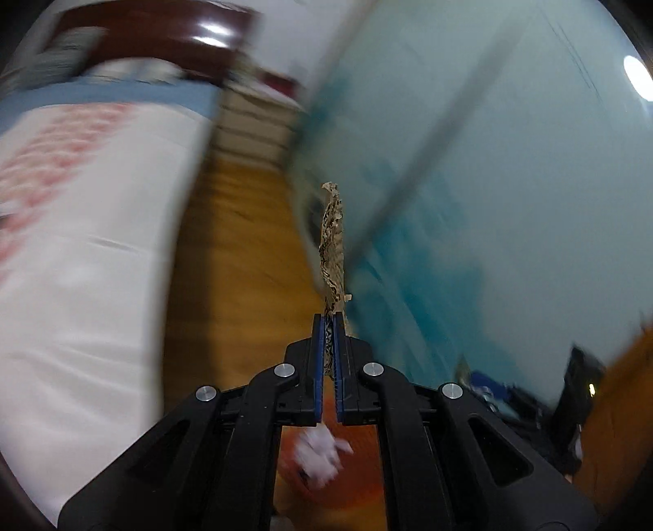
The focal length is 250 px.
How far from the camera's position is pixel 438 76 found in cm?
62.4

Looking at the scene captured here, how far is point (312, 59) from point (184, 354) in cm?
204.6

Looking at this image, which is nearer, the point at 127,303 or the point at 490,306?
the point at 127,303

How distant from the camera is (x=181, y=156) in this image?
1.680 ft

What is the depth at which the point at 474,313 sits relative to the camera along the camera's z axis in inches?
20.71

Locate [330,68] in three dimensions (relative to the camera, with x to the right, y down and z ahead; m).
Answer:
(0.042, -1.406, 1.400)

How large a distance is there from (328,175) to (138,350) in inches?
45.35

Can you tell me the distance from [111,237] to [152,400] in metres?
0.235

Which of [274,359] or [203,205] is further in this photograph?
[203,205]

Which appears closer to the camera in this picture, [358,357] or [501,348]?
[358,357]

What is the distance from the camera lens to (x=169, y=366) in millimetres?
598

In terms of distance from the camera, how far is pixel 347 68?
1185mm

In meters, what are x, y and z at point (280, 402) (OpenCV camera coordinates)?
(-0.013, 0.042, 0.069)

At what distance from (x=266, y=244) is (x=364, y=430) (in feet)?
2.994

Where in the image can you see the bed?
(82,253)

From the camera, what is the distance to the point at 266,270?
106.6 cm

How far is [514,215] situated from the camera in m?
0.451

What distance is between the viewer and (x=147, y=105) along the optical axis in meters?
0.576
